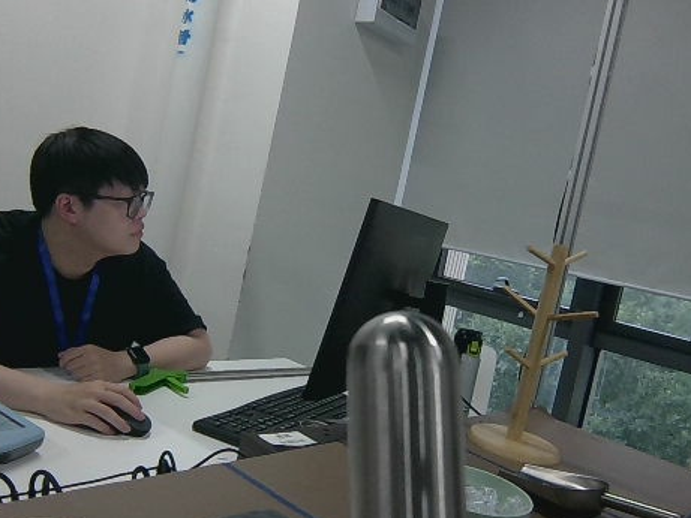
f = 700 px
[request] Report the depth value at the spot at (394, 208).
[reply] 107.8 cm
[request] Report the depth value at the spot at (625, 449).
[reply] 124.9 cm
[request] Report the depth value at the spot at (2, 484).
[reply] 83.8 cm
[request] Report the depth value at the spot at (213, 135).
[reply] 248.6 cm
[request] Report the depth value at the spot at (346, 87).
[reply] 256.9 cm
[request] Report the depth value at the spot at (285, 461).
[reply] 86.2 cm
